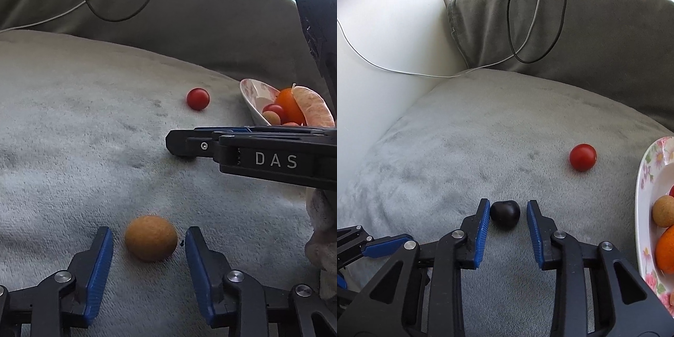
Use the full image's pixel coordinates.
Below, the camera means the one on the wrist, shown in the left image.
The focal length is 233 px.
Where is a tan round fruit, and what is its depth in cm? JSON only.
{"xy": [151, 238], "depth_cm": 11.2}
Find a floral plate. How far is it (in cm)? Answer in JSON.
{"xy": [252, 92], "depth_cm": 28.9}
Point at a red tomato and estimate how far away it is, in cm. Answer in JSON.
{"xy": [197, 98], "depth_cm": 23.5}
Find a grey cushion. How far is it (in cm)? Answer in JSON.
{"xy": [22, 167], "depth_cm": 13.2}
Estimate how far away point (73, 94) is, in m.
0.197
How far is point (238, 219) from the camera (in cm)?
15.7
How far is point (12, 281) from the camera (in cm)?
8.9
